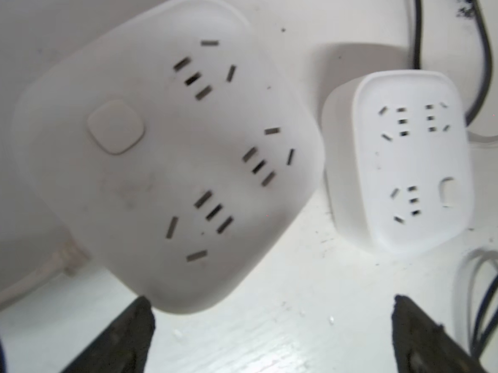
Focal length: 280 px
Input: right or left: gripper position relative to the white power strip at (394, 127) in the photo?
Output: Left
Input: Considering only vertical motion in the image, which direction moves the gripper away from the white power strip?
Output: Down
